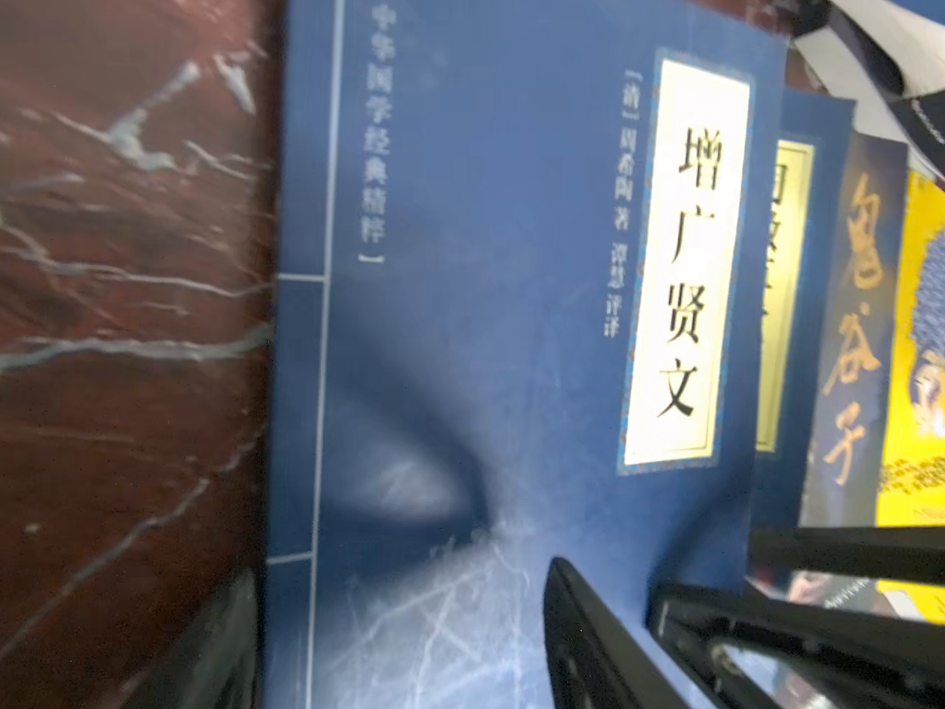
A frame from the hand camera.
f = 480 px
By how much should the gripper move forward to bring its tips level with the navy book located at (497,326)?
roughly 0.028 m
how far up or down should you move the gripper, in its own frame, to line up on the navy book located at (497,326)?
up 0.039 m
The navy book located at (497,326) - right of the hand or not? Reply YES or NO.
YES
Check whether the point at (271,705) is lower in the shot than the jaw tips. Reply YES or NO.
YES
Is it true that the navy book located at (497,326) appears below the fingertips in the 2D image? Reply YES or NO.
NO
